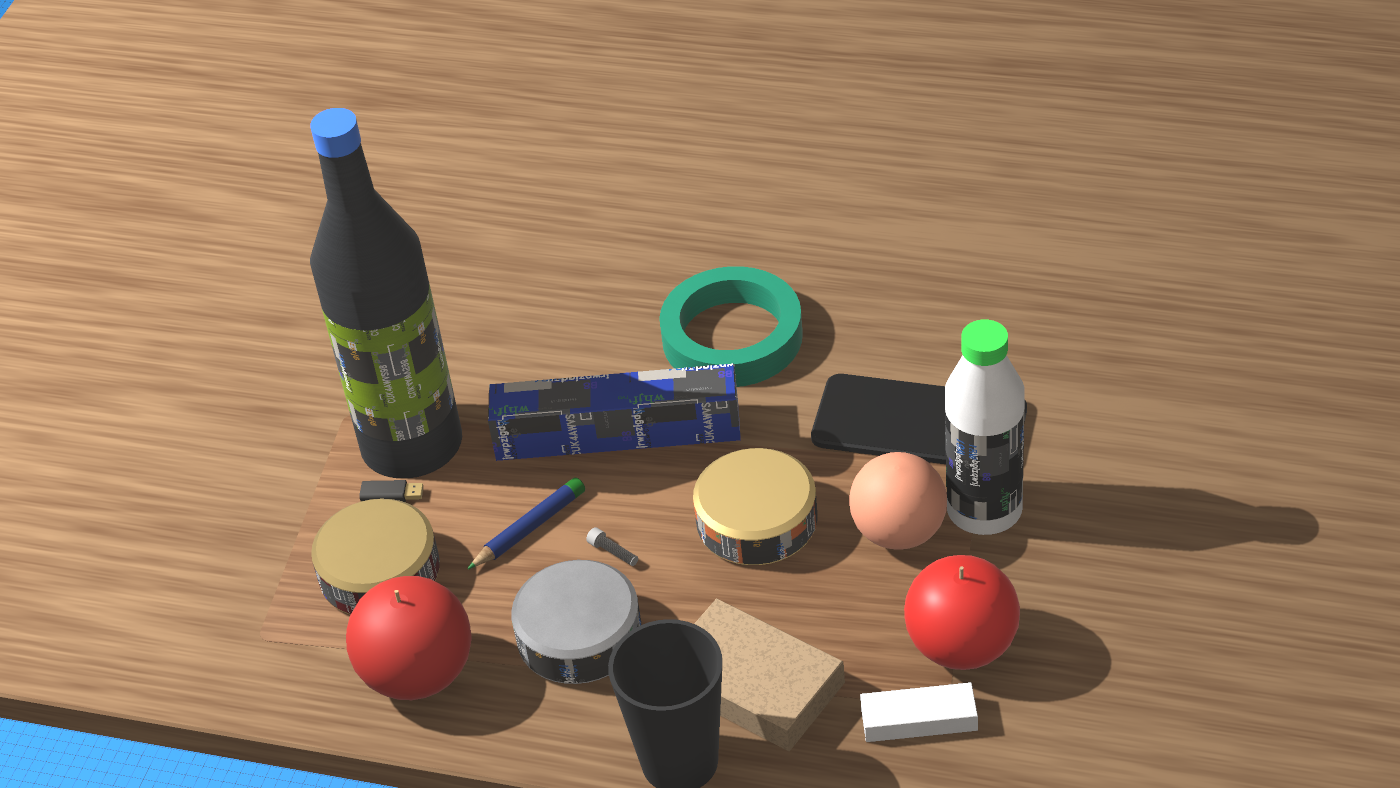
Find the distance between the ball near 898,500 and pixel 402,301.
0.36 m

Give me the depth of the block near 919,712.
1.56 m

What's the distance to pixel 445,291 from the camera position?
1.90 m

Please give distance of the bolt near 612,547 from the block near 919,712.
0.26 m

